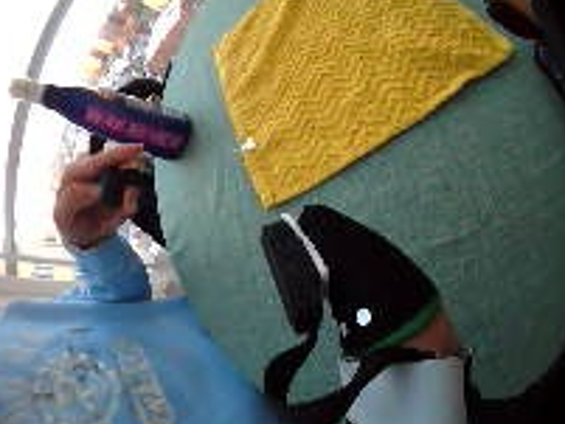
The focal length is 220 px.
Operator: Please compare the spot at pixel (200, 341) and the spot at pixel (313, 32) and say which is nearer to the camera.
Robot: The spot at pixel (313, 32) is nearer the lens.
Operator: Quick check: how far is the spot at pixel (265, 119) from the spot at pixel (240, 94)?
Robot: Around 60mm, point to point.
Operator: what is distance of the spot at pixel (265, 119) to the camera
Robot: 226mm, roughly.
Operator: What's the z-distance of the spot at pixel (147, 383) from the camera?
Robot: Around 166mm.
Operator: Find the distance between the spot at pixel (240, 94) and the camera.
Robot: Approximately 246mm.
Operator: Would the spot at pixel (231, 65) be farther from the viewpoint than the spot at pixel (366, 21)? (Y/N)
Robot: Y
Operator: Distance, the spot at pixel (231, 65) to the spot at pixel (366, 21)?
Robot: Looks like 183mm.
